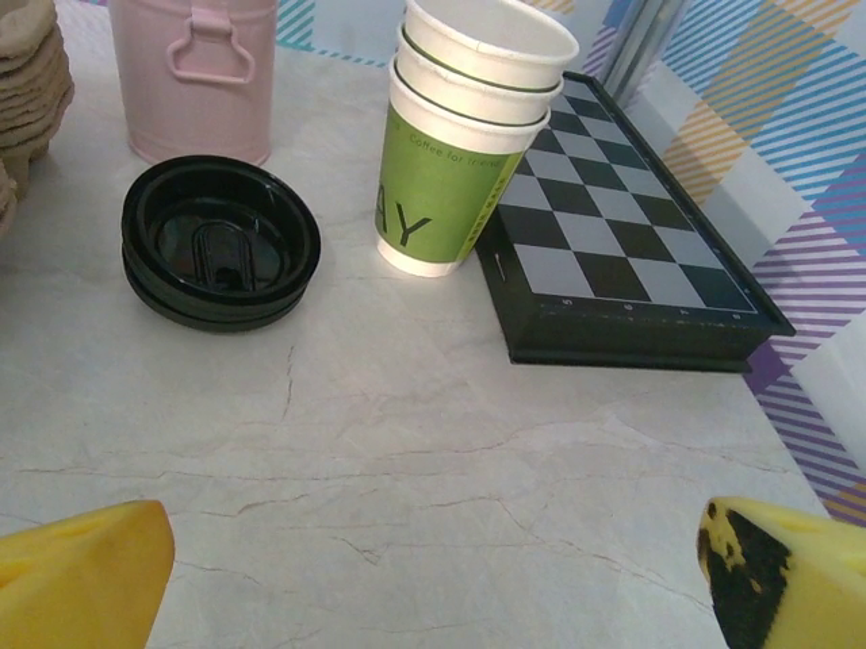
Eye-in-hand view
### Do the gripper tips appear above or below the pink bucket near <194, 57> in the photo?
below

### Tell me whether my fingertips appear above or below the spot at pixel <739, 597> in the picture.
above

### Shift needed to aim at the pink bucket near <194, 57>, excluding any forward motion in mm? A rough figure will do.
left by 130 millimeters; up by 77 millimeters

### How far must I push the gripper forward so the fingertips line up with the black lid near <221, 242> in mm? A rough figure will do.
191 millimeters

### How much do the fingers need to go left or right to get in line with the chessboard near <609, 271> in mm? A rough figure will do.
right by 108 millimeters

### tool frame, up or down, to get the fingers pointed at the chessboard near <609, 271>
down

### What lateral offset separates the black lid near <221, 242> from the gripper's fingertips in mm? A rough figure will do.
left by 106 millimeters

